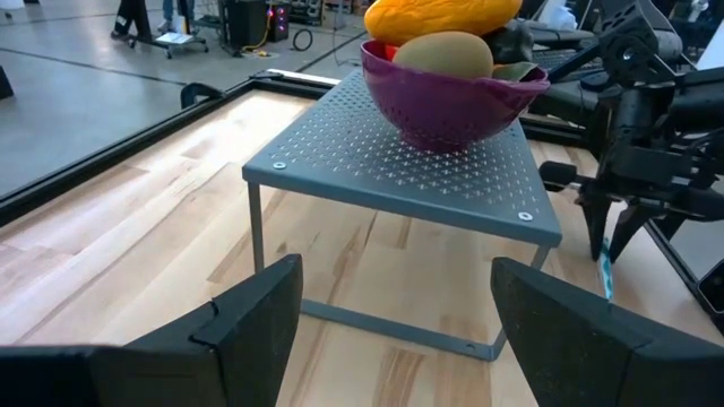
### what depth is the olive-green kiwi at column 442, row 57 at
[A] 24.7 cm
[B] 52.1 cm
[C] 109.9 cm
A

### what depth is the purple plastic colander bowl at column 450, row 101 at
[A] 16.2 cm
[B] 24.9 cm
B

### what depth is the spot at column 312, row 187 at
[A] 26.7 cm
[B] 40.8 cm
A

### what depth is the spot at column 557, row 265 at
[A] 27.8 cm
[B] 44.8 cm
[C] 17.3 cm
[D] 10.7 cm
B

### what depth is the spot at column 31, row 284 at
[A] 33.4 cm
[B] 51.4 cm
A

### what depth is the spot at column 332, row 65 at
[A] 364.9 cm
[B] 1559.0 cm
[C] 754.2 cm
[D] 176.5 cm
A

